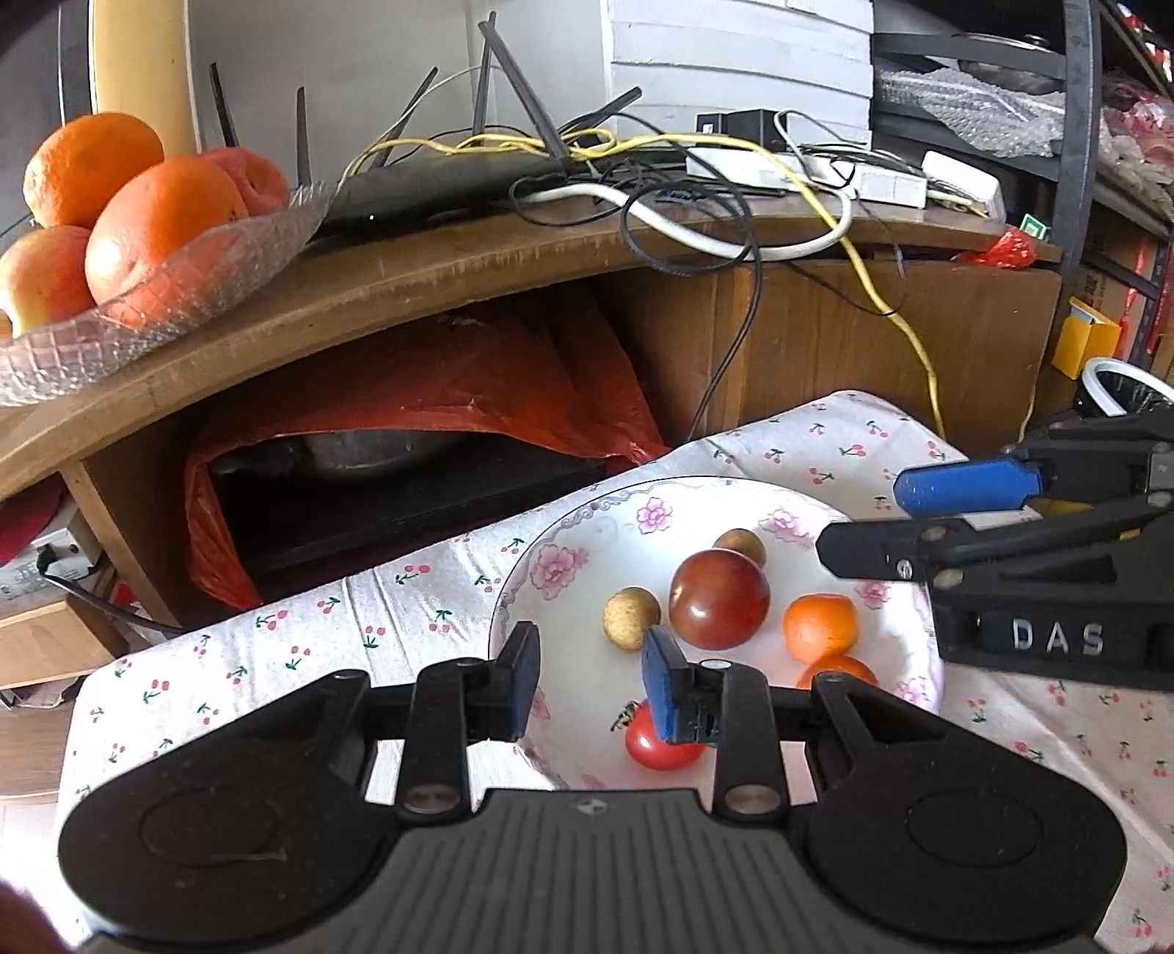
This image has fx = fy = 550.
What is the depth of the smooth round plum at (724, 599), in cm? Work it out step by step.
Actual size ≈ 4.0 cm
Endpoints: (669, 599), (769, 599)
Size in the image = 769 − 669 = 100 px
Depth = focal length × actual size / size in the image = 550 × 4.0 / 100 = 22.0 cm
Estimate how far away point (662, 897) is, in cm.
4.2
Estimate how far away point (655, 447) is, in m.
0.394
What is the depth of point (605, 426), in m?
0.394
